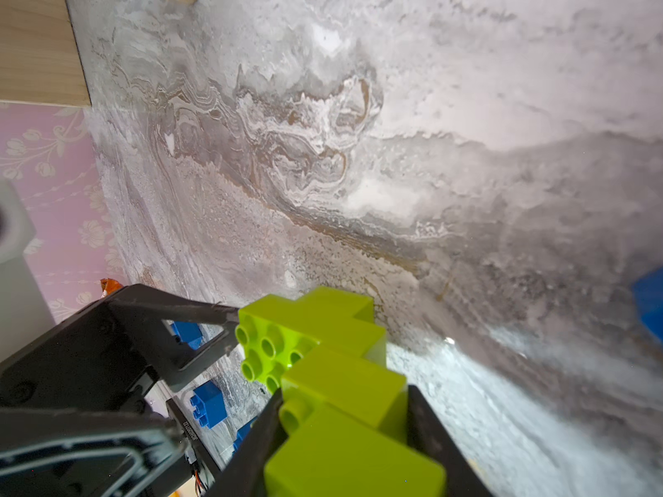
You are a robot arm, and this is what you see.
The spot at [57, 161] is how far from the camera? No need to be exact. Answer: About 526 mm.
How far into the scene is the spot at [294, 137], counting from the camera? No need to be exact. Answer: I'd estimate 140 mm.
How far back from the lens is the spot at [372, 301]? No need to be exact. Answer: About 127 mm.
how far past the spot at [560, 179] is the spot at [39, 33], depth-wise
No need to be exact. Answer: Estimated 312 mm.
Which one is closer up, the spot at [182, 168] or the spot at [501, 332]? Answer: That would be the spot at [501, 332].
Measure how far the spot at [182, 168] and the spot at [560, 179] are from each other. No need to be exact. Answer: Approximately 265 mm.
